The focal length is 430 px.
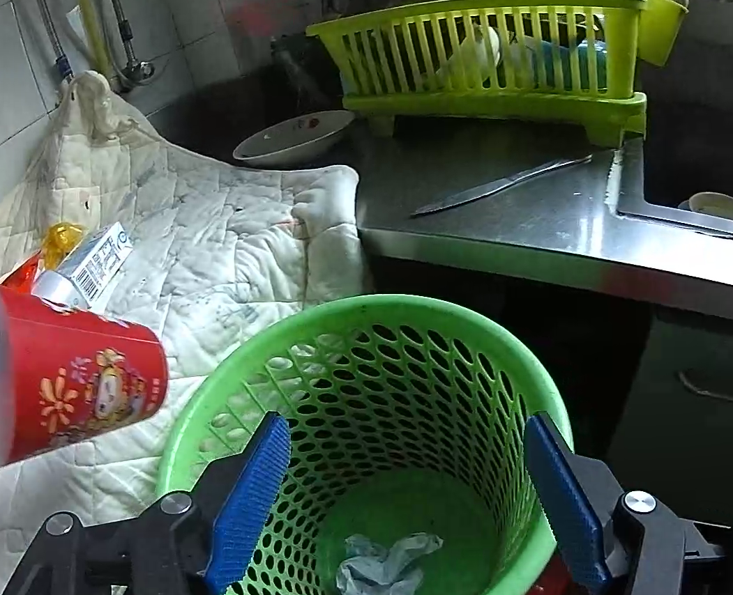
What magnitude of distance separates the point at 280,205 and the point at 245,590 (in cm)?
34.7

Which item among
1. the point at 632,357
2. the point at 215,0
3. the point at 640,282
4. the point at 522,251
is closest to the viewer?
the point at 640,282

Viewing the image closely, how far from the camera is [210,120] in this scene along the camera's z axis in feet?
2.676

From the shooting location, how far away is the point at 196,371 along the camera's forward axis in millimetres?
324

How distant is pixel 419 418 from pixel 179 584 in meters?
0.361

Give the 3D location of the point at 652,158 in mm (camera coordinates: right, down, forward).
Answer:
(483, -245, 588)

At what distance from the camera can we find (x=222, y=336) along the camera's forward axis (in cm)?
34.3

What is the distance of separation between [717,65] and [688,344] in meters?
0.537

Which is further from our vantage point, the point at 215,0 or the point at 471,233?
the point at 215,0

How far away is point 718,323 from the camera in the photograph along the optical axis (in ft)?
0.795

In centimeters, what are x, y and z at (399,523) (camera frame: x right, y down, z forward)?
(3.1, 23.9, 40.9)

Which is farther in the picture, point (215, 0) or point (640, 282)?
point (215, 0)

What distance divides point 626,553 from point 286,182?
1.560 ft

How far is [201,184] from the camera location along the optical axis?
55.0 centimetres

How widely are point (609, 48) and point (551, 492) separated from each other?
0.440 meters

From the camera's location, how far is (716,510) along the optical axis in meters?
0.317

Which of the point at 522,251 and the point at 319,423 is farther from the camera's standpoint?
the point at 319,423

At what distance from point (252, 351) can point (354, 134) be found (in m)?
0.392

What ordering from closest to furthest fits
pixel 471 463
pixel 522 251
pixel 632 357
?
1. pixel 522 251
2. pixel 632 357
3. pixel 471 463

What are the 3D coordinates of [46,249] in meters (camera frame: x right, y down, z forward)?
(-0.407, -0.063, 0.430)

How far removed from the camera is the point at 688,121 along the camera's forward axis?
0.517 meters

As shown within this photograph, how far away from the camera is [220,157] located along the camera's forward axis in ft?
2.364

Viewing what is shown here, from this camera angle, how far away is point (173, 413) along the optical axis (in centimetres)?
30.3
